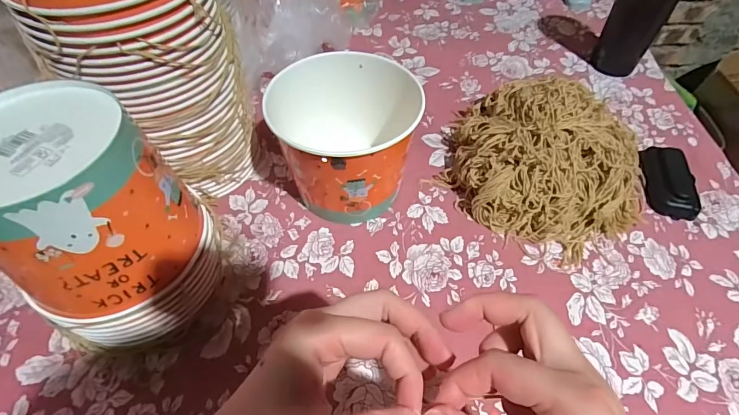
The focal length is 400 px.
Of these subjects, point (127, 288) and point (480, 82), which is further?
point (480, 82)

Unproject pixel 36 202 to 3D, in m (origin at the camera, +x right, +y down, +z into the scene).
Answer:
(-0.209, -0.003, 0.253)

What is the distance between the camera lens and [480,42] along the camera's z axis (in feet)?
2.348

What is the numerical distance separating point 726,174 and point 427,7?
0.562m

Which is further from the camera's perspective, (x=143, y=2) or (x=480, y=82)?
(x=480, y=82)

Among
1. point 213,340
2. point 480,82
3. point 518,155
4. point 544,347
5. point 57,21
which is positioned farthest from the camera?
point 480,82

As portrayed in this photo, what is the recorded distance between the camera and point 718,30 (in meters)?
1.127

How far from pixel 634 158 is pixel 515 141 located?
0.187 m

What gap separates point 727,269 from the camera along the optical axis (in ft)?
1.446

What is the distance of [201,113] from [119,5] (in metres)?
0.118

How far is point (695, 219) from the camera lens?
18.95 inches

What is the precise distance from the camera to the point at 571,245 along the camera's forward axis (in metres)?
0.458

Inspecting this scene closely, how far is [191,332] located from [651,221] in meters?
0.532

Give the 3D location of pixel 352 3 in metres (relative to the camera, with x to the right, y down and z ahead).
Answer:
(-0.030, -0.373, 0.733)

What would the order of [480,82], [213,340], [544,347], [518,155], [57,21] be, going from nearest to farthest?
[544,347], [57,21], [213,340], [518,155], [480,82]

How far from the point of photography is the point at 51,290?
0.307 meters

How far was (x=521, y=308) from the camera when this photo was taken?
0.217 metres

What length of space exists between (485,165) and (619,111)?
11.33 inches

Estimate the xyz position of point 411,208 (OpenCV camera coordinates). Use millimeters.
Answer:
(51, 2, 494)

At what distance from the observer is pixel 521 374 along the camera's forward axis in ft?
0.622

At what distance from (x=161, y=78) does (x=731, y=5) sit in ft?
4.709

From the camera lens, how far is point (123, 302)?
0.338m
